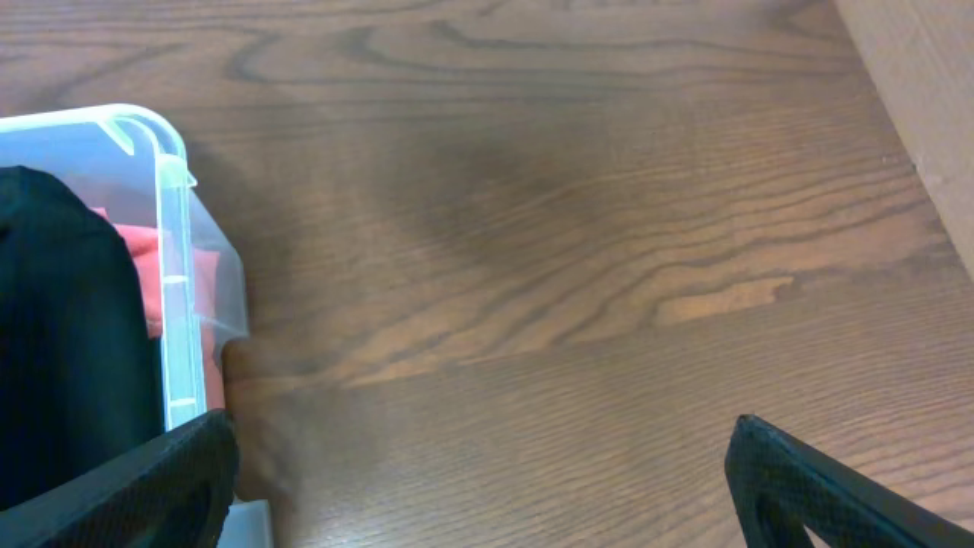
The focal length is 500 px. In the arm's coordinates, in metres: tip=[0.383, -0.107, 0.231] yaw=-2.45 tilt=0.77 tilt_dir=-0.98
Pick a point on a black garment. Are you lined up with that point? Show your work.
Black garment: pixel (79, 385)
Where the gripper would land if lowered vertically: (447, 448)
Error right in the image ≈ -0.163 m
Error up in the image ≈ 0.024 m
Image right, in the arm's axes = (cos(yaw), sin(yaw)) = (cos(-2.45), sin(-2.45)) = (-0.770, -0.638)
Image up, in the arm's axes = (-sin(yaw), cos(yaw)) = (0.638, -0.770)
Move = error right * image right + error up * image up = -0.163 * (-0.770, -0.638) + 0.024 * (0.638, -0.770) = (0.141, 0.086) m
Goal = tip + move = (0.383, -0.107) + (0.141, 0.086) = (0.524, -0.021) m
Length of the move = sqrt(0.141^2 + 0.086^2) = 0.165 m
Lined up (within 0.02 m)? 0.165 >= 0.02, so no
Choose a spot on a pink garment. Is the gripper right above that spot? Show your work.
Pink garment: pixel (140, 236)
Where the gripper would land if lowered vertically: (447, 448)
Error right in the image ≈ -0.177 m
Error up in the image ≈ 0.110 m
Image right, in the arm's axes = (cos(yaw), sin(yaw)) = (cos(-2.45), sin(-2.45)) = (-0.770, -0.638)
Image up, in the arm's axes = (-sin(yaw), cos(yaw)) = (0.638, -0.770)
Move = error right * image right + error up * image up = -0.177 * (-0.770, -0.638) + 0.110 * (0.638, -0.770) = (0.206, 0.028) m
Goal = tip + move = (0.383, -0.107) + (0.206, 0.028) = (0.589, -0.079) m
Length of the move = sqrt(0.206^2 + 0.028^2) = 0.208 m
Lined up (within 0.02 m)? 0.208 >= 0.02, so no
